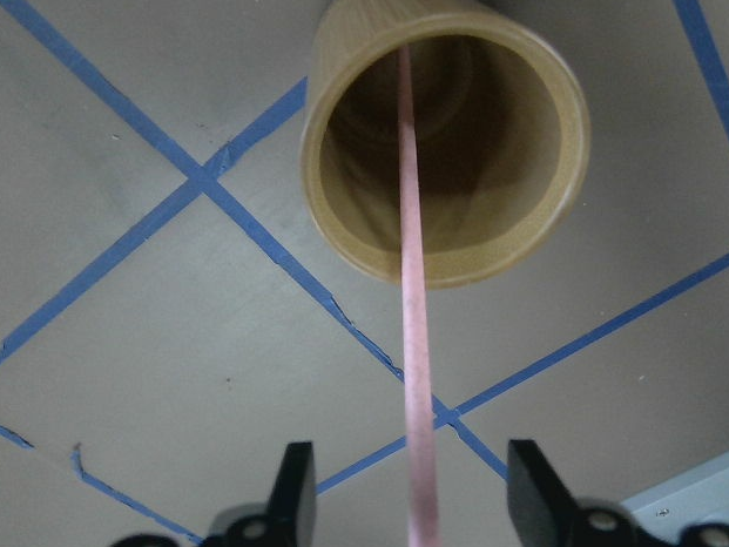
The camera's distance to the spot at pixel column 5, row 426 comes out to 379mm.
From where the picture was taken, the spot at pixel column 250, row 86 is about 263mm away.
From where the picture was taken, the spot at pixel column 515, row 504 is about 149mm away.
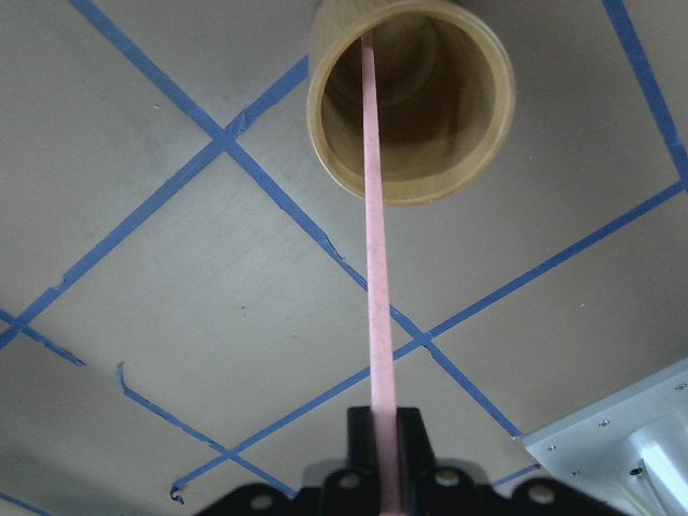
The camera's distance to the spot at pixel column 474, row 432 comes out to 523mm.
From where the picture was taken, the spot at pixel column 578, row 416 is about 507mm away.
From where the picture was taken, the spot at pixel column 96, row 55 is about 298mm away.
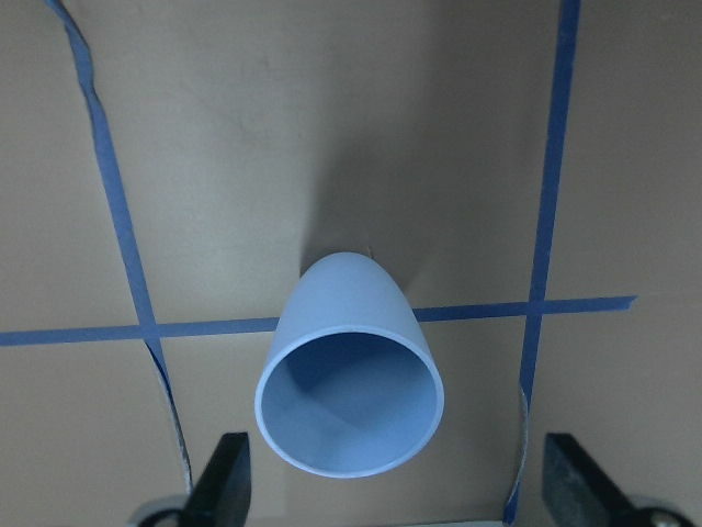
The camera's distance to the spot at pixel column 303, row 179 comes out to 278mm.
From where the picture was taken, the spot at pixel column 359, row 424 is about 252mm away.
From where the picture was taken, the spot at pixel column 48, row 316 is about 306mm away.
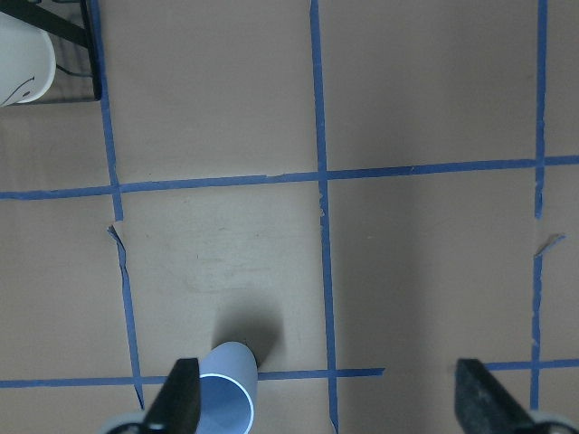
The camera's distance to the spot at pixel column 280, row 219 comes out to 484mm.
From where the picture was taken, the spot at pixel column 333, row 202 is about 479mm away.
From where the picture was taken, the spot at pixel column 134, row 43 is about 464mm away.
